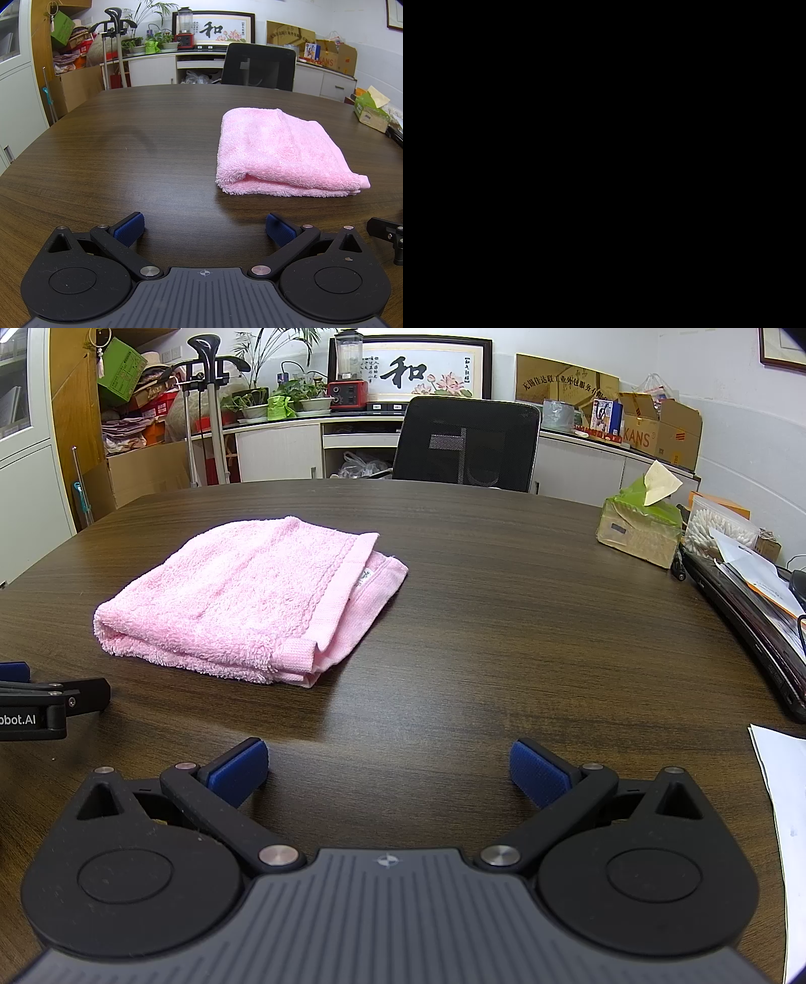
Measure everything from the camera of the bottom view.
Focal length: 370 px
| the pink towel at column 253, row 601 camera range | 21.0 cm. |
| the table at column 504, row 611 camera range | 24.7 cm. |
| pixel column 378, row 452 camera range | 149.2 cm. |
